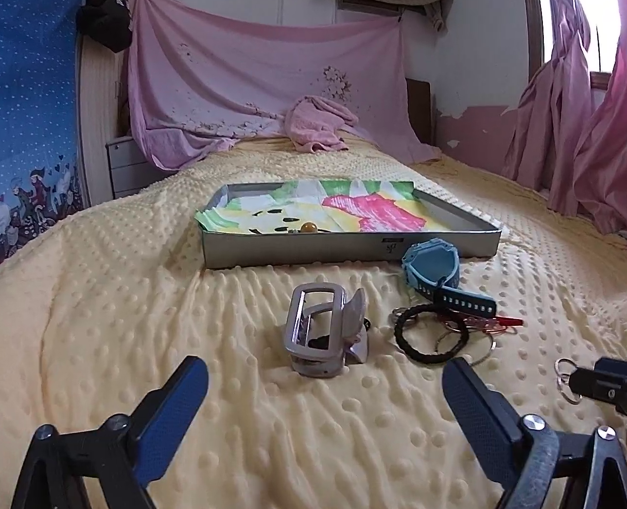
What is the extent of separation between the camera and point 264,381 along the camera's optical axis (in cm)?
16.2

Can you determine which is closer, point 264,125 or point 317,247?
point 317,247

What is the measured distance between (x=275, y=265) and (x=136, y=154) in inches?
54.27

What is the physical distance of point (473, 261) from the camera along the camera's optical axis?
0.309 m

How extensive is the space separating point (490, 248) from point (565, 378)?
0.650 feet

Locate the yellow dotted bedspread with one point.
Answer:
[184,326]

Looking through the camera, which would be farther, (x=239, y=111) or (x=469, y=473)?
(x=239, y=111)

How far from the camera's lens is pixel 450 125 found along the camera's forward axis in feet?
5.298

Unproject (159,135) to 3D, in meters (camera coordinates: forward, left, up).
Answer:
(1.218, 0.736, 0.581)

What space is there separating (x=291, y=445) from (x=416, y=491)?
66 mm

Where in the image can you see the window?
(593, 2)

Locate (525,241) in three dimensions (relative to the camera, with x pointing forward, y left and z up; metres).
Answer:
(0.549, -0.473, 0.038)

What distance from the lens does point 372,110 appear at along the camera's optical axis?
165.2 cm

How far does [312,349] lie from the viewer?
0.167 meters

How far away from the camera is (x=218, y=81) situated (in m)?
1.374

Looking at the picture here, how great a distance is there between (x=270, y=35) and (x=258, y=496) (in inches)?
77.51

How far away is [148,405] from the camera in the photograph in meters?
0.071

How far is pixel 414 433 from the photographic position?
0.130 m

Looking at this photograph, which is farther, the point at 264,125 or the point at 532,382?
the point at 264,125
